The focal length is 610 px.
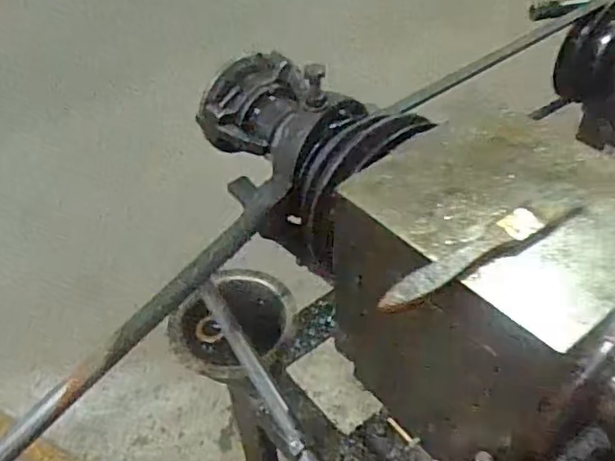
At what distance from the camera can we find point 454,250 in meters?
0.363

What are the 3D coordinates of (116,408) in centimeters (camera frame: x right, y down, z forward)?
(-46.0, 42.8, 145.4)

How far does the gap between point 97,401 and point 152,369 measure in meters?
0.148

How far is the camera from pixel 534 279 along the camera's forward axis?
35.3 cm

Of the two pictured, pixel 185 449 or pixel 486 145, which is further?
pixel 185 449

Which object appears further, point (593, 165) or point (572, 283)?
point (593, 165)

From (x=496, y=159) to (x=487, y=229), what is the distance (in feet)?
0.234

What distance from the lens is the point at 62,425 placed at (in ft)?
4.635

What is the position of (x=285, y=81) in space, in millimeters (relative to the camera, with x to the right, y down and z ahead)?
(-22, -145, 596)

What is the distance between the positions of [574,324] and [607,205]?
94mm

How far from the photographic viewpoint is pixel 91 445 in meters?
1.407

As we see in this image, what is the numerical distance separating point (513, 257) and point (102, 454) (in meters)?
1.307

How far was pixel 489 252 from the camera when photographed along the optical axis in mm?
361

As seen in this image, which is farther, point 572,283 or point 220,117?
point 220,117

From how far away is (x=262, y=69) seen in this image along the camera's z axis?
591mm

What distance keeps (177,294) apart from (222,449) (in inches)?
40.11

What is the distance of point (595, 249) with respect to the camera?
0.365 meters

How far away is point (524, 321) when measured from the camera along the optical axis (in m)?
0.332

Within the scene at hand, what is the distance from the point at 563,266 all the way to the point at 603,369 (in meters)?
0.069

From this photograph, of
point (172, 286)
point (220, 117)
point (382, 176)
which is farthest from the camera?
point (220, 117)

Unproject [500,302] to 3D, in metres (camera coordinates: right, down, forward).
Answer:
(0.104, 0.039, 0.339)

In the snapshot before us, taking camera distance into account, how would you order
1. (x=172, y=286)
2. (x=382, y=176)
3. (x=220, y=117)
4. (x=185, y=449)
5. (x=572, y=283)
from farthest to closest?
1. (x=185, y=449)
2. (x=220, y=117)
3. (x=172, y=286)
4. (x=382, y=176)
5. (x=572, y=283)

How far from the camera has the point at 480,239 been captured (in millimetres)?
367
